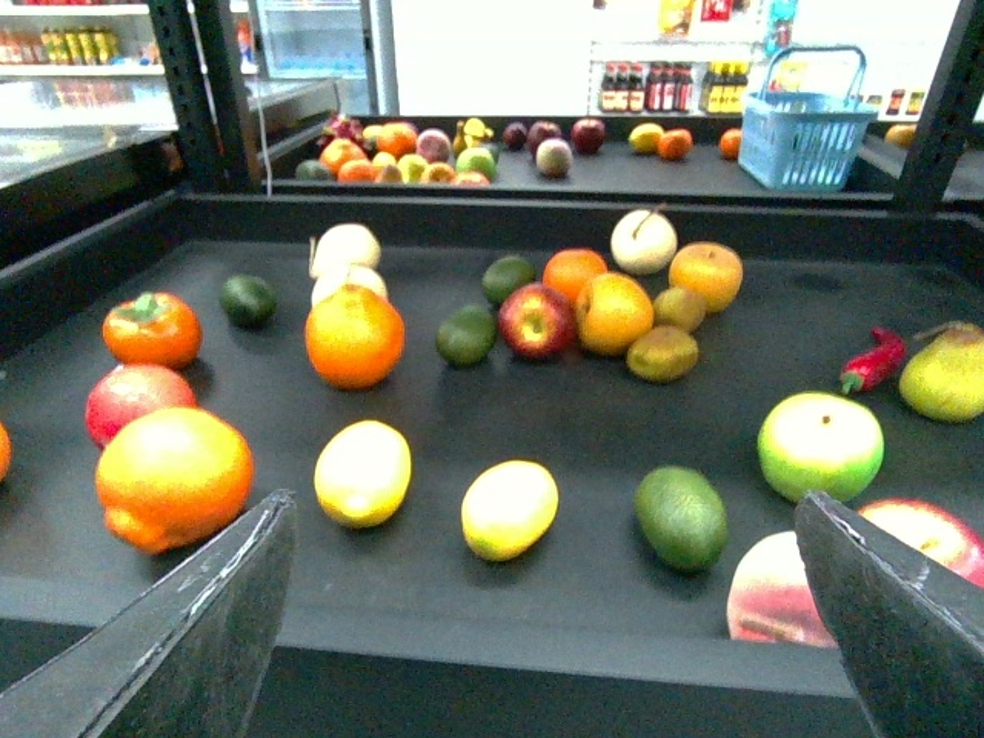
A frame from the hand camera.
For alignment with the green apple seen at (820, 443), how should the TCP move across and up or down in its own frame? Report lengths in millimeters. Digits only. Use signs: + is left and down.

(-230, 195)

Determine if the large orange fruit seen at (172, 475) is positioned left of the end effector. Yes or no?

Yes

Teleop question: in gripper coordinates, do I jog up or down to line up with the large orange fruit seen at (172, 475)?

down

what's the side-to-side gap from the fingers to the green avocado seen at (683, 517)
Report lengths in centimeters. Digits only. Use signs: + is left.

-11.8

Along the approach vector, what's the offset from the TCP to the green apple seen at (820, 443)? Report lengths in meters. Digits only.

0.285

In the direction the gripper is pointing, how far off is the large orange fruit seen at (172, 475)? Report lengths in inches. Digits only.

9.2

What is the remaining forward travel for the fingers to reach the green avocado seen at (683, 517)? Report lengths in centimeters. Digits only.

22.8

